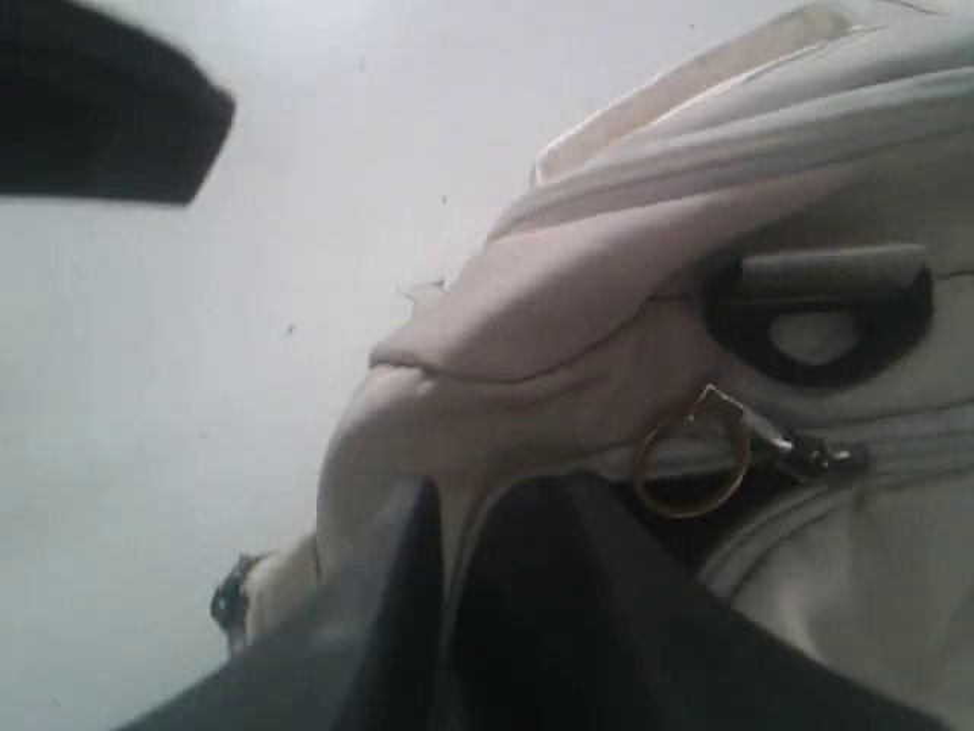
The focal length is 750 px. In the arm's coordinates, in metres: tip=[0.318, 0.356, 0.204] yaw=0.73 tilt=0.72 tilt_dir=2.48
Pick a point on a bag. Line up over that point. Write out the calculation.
Bag: pixel (711, 323)
Where the gripper would land: (549, 582)
Error right in the picture ≈ 0.046 m
Error up in the picture ≈ 0.056 m
Picture right, in the arm's axes = (cos(yaw), sin(yaw)) = (cos(0.73), sin(0.73)) = (0.745, 0.667)
Picture up, in the arm's axes = (-sin(yaw), cos(yaw)) = (-0.667, 0.745)
Move = error right · picture right + error up · picture up = 0.046 · (0.745, 0.667) + 0.056 · (-0.667, 0.745) = (-0.003, 0.072) m
Target = tip + move = (0.318, 0.356) + (-0.003, 0.072) = (0.315, 0.428) m
Distance to move = √((-0.003)² + 0.072²) = 0.072 m
Lined up before the move (within 0.02 m)? 0.072 ≥ 0.02, so no
